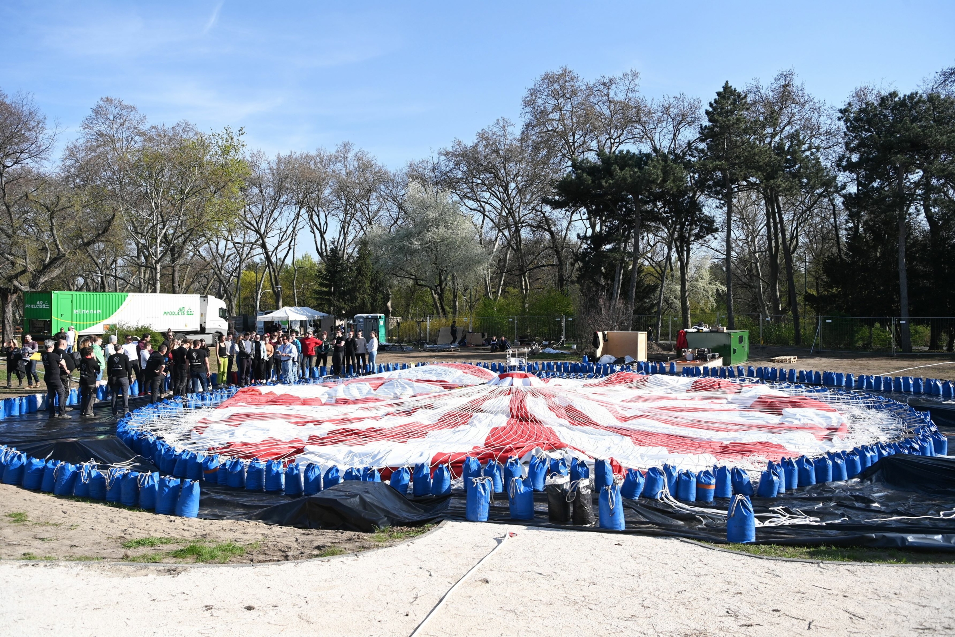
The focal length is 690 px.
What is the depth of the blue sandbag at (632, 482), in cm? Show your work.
Endpoints: (638, 470), (628, 499)
True size ≈ 34.5 cm
Size in pixels = sqrt((638 - 628)^2 + (499 - 470)^2) = 31 px
Depth = focal length * true size / size in pixels = 690 * 34.5 / 31 = 767.9 cm
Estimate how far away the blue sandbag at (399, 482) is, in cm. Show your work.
Endpoints: (404, 466), (404, 495)
True size ≈ 34.3 cm
Size in pixels = 495 - 466 = 29 px
Depth = focal length * true size / size in pixels = 690 * 34.3 / 29 = 816.1 cm
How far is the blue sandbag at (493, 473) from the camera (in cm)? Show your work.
Endpoints: (492, 460), (493, 491)
True size ≈ 37.3 cm
Size in pixels = sqrt((493 - 492)^2 + (491 - 460)^2) = 31 px
Depth = focal length * true size / size in pixels = 690 * 37.3 / 31 = 830.2 cm
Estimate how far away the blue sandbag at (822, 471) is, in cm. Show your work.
Endpoints: (822, 455), (822, 483)
True size ≈ 33.5 cm
Size in pixels = 483 - 455 = 28 px
Depth = focal length * true size / size in pixels = 690 * 33.5 / 28 = 825.5 cm
